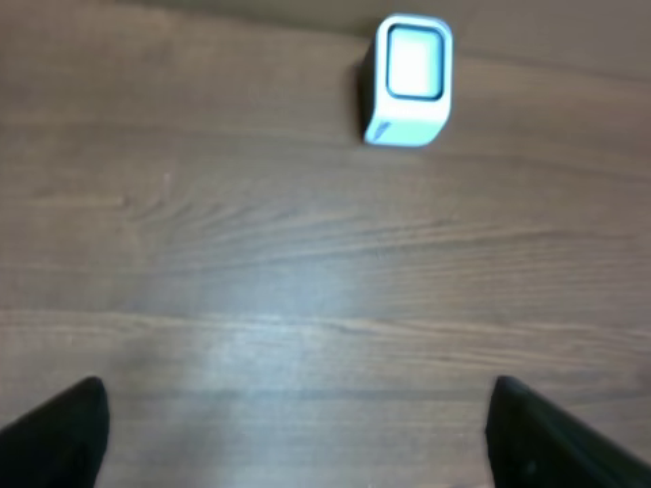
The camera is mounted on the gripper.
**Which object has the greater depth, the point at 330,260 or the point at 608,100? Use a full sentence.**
As for the point at 330,260 and the point at 608,100, the farther away is the point at 608,100.

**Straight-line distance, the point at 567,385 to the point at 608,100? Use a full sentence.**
The distance of the point at 567,385 from the point at 608,100 is about 42.3 centimeters.

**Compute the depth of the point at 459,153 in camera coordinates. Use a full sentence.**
The camera sees the point at 459,153 at a depth of 57.3 centimeters.

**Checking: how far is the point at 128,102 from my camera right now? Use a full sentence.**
The camera is separated from the point at 128,102 by 47.5 centimeters.

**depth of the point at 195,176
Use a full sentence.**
Relative to the camera, the point at 195,176 sits at a depth of 47.1 centimeters.

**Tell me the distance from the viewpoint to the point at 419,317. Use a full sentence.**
The camera depth at the point at 419,317 is 49.3 centimeters.

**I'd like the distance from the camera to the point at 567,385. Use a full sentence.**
The point at 567,385 appears at a camera distance of 51.7 centimeters.

